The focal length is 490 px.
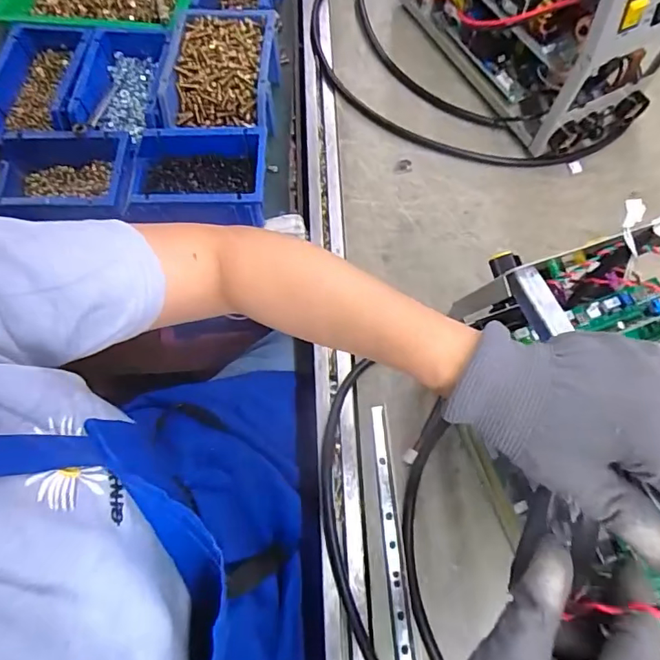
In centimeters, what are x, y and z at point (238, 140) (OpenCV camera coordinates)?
(-10.2, -21.1, 54.1)

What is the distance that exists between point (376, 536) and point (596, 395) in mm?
305

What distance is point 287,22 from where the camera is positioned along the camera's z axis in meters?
0.774

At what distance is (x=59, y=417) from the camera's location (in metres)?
0.265

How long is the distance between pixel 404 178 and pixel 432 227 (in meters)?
0.076

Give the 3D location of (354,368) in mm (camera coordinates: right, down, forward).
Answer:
(26, 40, 529)

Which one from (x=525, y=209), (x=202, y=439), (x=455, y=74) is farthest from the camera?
(x=455, y=74)

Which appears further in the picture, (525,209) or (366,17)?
(366,17)

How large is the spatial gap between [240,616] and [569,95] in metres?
0.619

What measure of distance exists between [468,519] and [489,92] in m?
0.525

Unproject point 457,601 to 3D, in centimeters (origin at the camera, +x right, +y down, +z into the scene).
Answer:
(11.5, 24.2, 44.8)

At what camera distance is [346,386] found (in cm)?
52.6

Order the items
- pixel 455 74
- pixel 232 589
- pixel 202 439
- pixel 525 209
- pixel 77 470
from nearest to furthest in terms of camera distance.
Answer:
pixel 77 470, pixel 232 589, pixel 202 439, pixel 525 209, pixel 455 74

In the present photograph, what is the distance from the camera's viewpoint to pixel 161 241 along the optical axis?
1.074 ft

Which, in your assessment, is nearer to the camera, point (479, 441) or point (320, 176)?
point (479, 441)

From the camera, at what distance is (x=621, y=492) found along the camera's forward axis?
0.237 metres

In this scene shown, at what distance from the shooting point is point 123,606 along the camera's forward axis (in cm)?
25.2

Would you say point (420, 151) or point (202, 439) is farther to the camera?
point (420, 151)

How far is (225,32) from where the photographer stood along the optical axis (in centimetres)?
58.4

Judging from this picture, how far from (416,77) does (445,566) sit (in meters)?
0.606

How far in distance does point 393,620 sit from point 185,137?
0.528m

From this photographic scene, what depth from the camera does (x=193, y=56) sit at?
1.896 ft

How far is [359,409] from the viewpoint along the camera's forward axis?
52.3 centimetres
